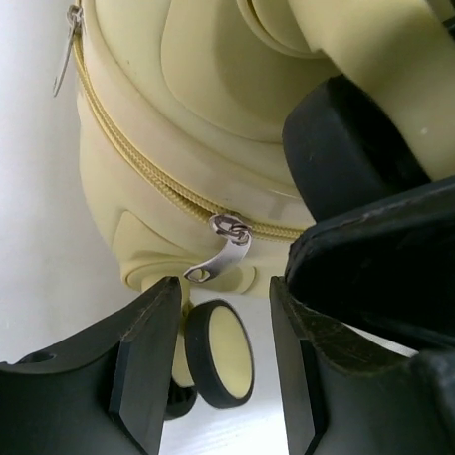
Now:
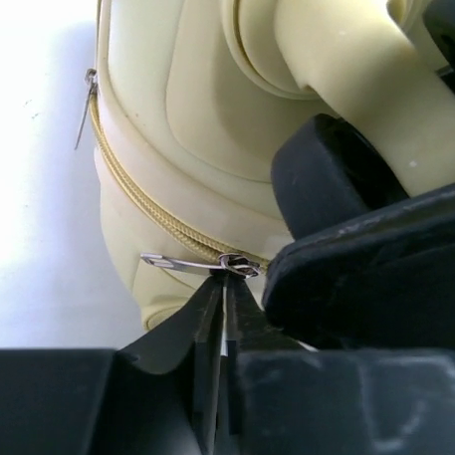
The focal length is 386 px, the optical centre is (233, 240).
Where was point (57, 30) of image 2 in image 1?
out of view
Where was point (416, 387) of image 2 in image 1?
on the gripper
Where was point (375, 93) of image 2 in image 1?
moved
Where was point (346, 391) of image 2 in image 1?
on the gripper
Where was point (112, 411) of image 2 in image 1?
on the gripper
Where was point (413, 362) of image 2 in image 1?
on the gripper
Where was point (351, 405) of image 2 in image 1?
on the gripper
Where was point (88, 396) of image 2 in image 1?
on the gripper
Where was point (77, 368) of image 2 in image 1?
on the gripper
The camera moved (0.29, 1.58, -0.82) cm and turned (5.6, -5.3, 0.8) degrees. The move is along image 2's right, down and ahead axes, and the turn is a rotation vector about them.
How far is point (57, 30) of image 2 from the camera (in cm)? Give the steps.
In image 1: out of view, so can't triangulate
Estimated depth ≈ 36.0 cm
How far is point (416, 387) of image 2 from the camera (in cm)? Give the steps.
In image 1: it moves with the camera, so can't triangulate
Estimated depth ≈ 3.0 cm
